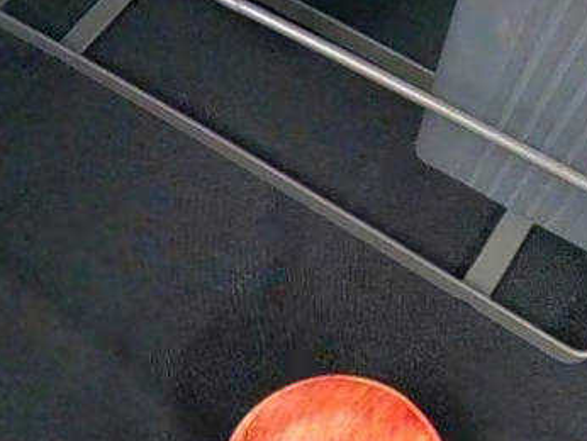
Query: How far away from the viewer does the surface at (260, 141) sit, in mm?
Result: 235 millimetres
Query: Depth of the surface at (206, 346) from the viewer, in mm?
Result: 206 millimetres
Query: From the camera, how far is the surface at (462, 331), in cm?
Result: 20.7 centimetres
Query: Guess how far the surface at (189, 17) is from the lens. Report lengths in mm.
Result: 254 millimetres
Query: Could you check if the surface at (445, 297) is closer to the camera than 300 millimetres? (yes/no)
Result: yes
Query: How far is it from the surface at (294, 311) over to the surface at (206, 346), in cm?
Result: 3.0 centimetres
